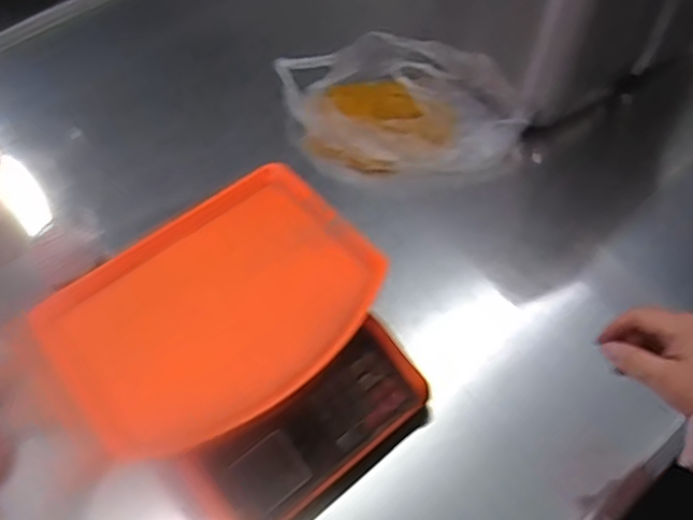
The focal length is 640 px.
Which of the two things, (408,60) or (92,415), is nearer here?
(92,415)

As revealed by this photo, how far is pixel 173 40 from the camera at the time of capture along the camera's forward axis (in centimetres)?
162.2

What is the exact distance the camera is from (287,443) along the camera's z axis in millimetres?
570

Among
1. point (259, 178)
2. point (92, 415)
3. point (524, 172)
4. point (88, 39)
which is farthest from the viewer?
point (88, 39)

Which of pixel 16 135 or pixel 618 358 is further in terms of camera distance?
pixel 16 135

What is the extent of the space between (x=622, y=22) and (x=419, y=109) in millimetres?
258

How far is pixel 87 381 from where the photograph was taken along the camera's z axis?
527 mm

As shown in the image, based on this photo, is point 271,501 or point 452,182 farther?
point 452,182

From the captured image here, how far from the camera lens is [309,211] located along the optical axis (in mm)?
638

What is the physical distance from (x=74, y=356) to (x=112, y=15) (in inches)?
50.64

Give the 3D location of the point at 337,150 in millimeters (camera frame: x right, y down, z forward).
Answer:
(-11, -137, 809)

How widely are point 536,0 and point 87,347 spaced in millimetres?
617

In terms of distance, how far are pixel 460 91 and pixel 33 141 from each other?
4.538ft

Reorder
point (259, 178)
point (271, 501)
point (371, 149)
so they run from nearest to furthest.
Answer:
point (271, 501)
point (259, 178)
point (371, 149)

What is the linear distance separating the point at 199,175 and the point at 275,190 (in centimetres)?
35.0

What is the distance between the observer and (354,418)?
0.59 m

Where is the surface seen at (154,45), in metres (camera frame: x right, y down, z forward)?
(-0.486, -0.542, 1.628)

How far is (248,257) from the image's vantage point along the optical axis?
62.2 centimetres

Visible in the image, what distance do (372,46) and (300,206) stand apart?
0.32 meters

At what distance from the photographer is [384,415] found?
60.1cm

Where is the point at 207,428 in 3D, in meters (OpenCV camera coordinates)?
(-0.113, 0.137, 0.525)

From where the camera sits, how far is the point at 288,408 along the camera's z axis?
572 mm

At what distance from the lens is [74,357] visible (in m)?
0.54
